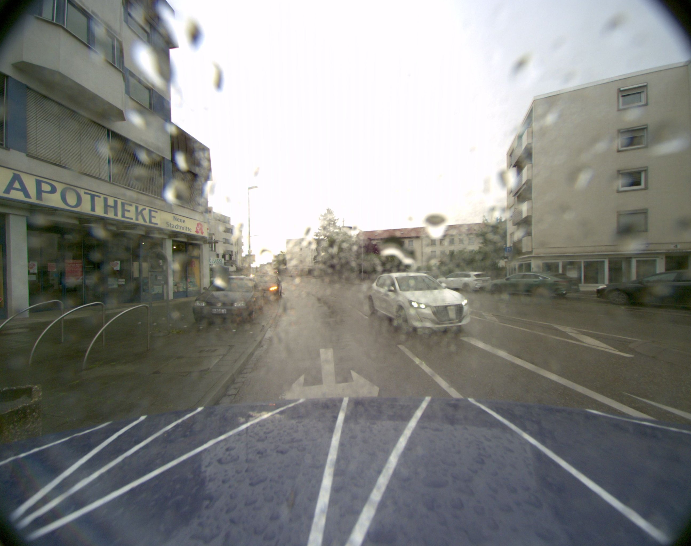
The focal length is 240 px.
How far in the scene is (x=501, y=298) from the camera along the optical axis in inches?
555

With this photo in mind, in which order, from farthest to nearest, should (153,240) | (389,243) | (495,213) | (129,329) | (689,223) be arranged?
(389,243) → (495,213) → (689,223) → (153,240) → (129,329)

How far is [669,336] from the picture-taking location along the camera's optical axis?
5.74 meters

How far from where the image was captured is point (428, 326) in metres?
5.86

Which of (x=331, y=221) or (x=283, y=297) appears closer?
(x=283, y=297)

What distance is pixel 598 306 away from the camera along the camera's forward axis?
35.4 ft

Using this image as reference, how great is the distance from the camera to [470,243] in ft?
169

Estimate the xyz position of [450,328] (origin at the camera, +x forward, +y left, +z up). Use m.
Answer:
(6.48, -2.78, -1.40)

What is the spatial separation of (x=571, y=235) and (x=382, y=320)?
18157mm

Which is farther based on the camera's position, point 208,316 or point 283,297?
point 283,297

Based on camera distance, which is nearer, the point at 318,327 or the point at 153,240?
the point at 318,327

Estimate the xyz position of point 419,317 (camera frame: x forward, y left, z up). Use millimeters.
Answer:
(5845, -1755, -1007)

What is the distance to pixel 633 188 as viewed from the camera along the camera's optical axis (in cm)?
1613

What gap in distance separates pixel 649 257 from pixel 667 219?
2566mm

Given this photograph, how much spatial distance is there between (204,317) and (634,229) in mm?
25288

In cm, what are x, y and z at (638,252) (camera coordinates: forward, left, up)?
(1585, -1902, 149)

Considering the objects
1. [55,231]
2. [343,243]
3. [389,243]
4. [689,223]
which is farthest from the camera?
[389,243]

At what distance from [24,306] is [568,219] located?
91.7ft

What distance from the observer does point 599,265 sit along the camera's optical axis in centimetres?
1751

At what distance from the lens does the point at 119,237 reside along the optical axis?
1056 centimetres

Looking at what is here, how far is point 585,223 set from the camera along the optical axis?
1712 cm

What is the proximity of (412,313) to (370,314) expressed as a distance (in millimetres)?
3103

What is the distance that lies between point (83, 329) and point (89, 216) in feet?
14.8
